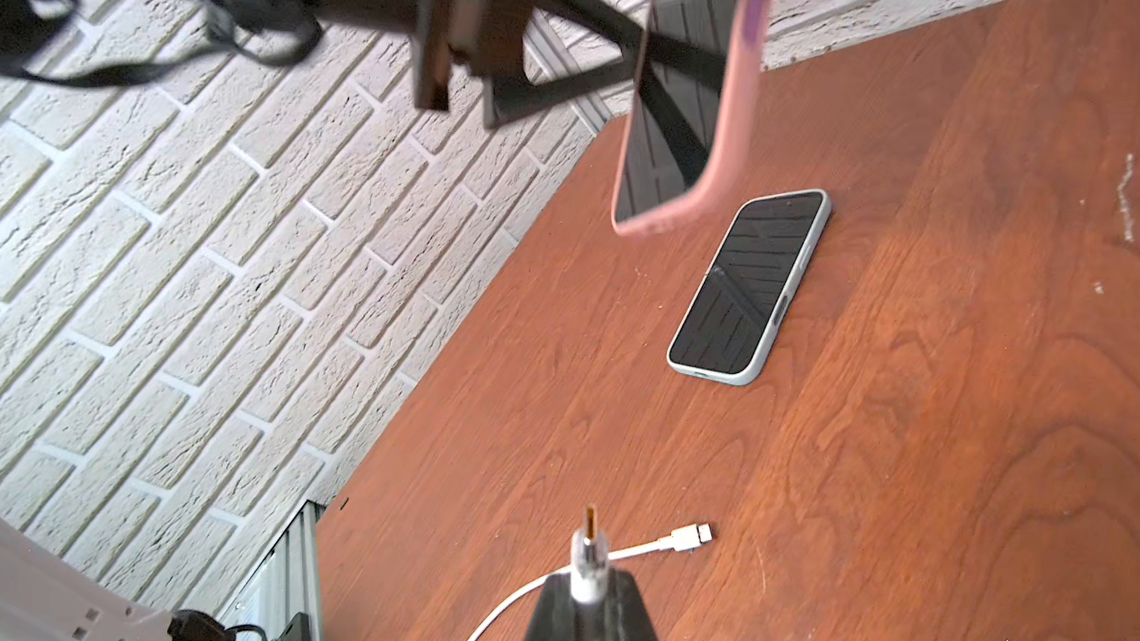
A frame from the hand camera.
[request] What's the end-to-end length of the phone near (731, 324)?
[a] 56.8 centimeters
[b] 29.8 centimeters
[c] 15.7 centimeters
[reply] [c] 15.7 centimeters
